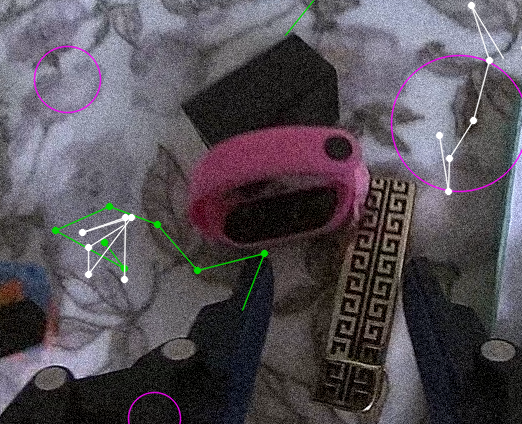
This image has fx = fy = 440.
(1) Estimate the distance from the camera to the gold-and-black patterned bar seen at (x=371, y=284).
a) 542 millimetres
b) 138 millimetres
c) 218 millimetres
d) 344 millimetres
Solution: b) 138 millimetres
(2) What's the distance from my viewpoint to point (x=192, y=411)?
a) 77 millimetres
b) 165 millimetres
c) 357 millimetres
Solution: a) 77 millimetres
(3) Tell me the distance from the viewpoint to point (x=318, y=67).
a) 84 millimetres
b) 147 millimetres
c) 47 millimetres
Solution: b) 147 millimetres
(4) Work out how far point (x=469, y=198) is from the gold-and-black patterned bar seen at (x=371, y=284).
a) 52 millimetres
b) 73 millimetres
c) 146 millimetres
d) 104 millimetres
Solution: a) 52 millimetres
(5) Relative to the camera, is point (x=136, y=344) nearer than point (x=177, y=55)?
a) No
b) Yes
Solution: b) Yes
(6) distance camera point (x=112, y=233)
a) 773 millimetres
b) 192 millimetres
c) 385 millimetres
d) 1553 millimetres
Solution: b) 192 millimetres
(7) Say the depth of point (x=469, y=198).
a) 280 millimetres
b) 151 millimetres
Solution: b) 151 millimetres
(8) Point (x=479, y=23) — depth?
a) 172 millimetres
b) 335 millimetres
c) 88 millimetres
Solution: a) 172 millimetres
